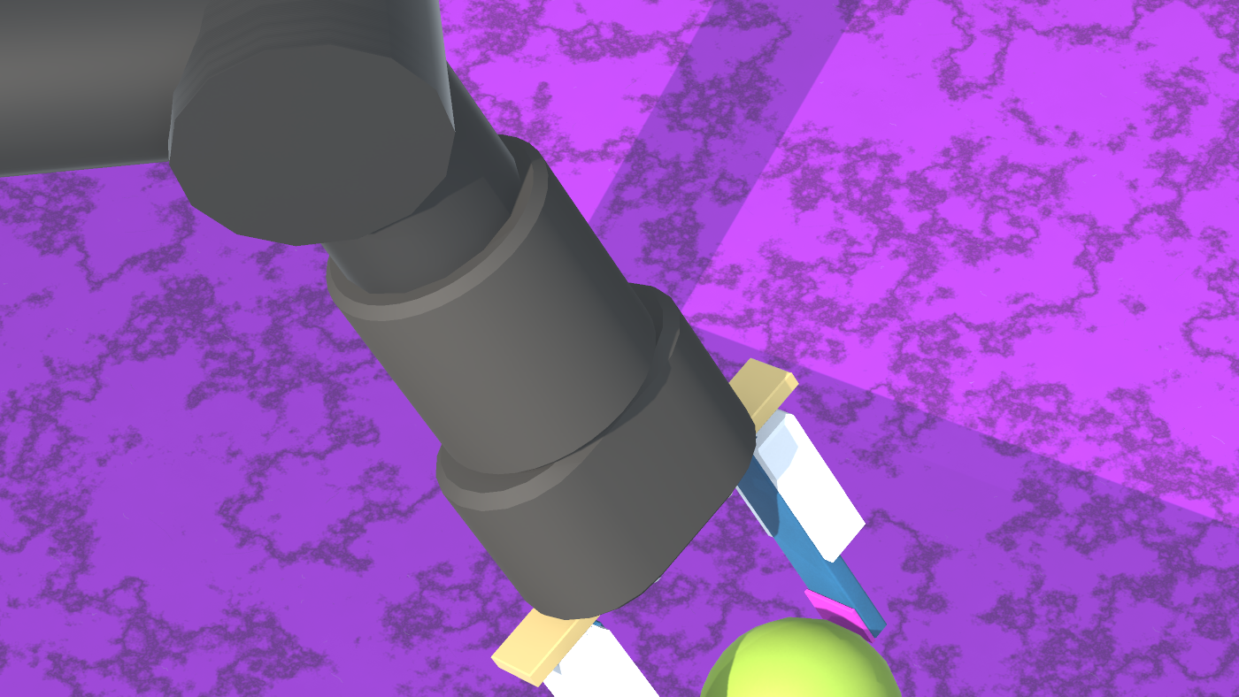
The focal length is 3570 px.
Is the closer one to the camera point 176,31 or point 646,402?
point 176,31

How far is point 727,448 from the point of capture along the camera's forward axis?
105.3 centimetres

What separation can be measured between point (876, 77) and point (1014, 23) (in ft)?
0.388

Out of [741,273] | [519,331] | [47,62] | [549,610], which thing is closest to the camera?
[47,62]

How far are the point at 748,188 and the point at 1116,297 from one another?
0.909 ft

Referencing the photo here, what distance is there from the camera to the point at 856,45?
265.6 cm

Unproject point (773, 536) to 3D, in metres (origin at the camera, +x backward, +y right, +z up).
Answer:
(-1.128, 0.049, -0.059)

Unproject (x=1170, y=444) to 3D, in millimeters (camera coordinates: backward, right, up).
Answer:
(-2398, 370, -64)

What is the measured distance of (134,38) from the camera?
917 mm

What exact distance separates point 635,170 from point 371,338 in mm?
1593

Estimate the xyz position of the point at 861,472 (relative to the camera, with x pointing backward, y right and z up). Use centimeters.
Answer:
(-239.1, 16.2, -8.3)

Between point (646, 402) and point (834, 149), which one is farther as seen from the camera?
point (834, 149)

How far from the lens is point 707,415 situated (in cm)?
104.5

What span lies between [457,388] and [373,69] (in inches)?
4.67

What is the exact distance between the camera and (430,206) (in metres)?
0.963

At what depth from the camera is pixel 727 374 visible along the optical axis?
2451 mm

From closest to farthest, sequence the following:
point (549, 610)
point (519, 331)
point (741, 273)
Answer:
1. point (519, 331)
2. point (549, 610)
3. point (741, 273)

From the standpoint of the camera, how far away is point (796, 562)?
1133 mm

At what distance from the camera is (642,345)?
1.018 metres

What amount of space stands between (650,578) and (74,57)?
0.244m

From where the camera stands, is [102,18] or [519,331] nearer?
[102,18]

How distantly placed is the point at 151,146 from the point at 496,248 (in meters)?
0.100

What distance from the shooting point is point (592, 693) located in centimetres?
106.0
